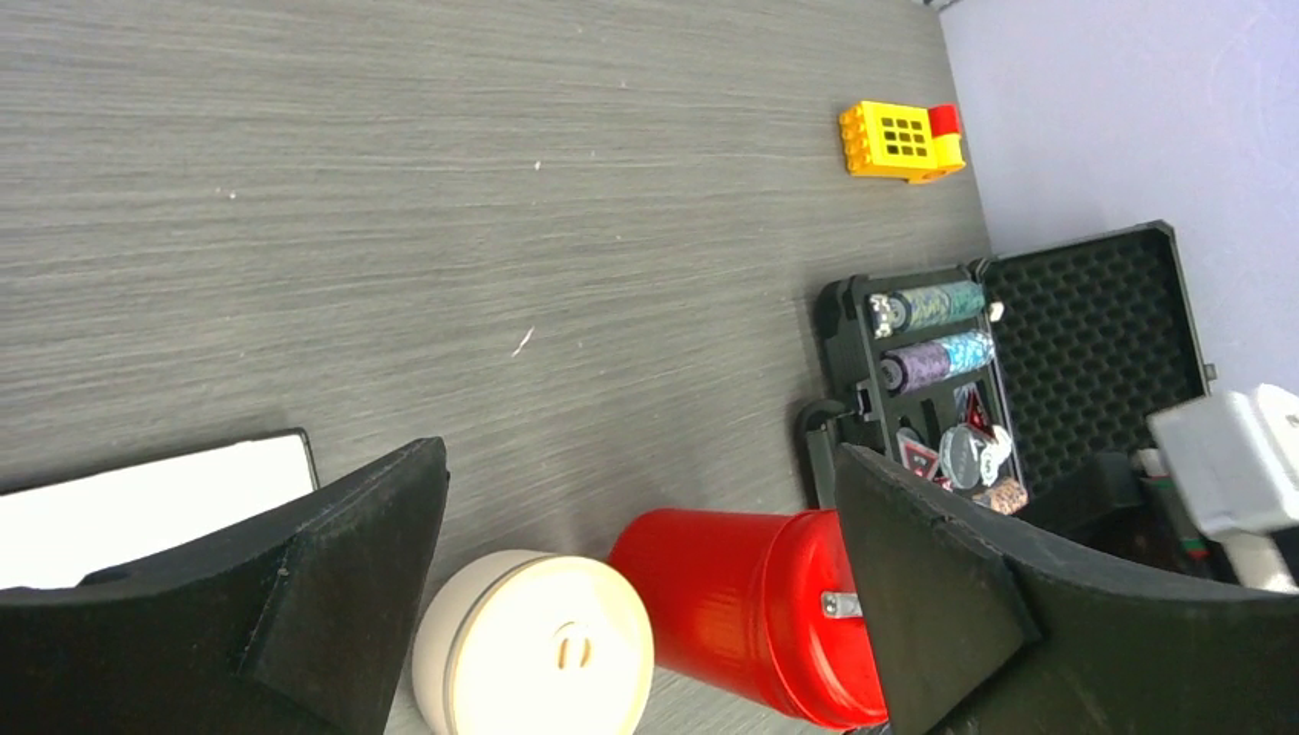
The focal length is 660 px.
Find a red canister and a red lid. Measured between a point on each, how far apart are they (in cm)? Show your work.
Red canister: at (732, 573), depth ≈ 34.9 cm
Red lid: at (823, 657), depth ≈ 30.8 cm
Gap in the image plane ≈ 4.6 cm
Depth gap = 34.9 - 30.8 = 4.1 cm
Total distance = sqrt(gap in the image plane^2 + depth gap^2) = sqrt(4.6^2 + 4.1^2) = 6.2 cm
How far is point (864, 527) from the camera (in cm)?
12.7
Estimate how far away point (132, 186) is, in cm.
31.4
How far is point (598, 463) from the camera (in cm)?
44.9
